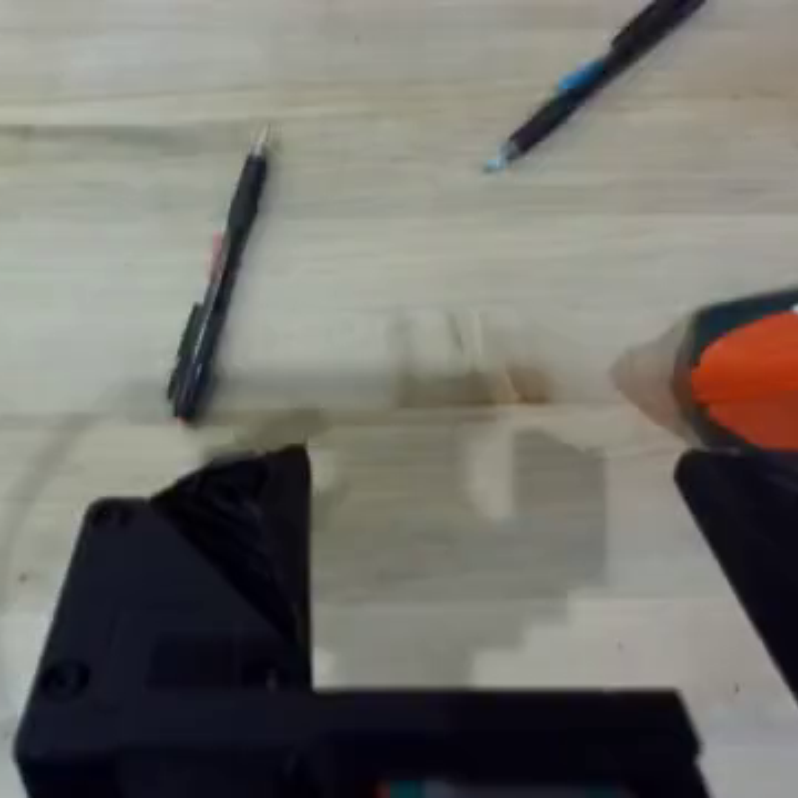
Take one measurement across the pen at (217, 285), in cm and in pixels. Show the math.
Physical size ≈ 14.3 cm
Opposite edges: (181, 418), (260, 132)
Size in pixels = √((260 − 181)² + (418 − 132)²) = 297 px
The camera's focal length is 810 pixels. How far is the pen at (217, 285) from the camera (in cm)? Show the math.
Distance = focal length × physical size / size in pixels = 810 × 14.3 / 297 = 39.0 cm
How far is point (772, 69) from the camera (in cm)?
39.7
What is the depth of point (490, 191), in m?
0.39
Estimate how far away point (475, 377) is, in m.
0.39
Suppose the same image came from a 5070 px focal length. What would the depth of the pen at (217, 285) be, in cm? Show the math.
Distance = focal length × physical size / size in pixels = 5070 × 14.3 / 297 = 244.1 cm
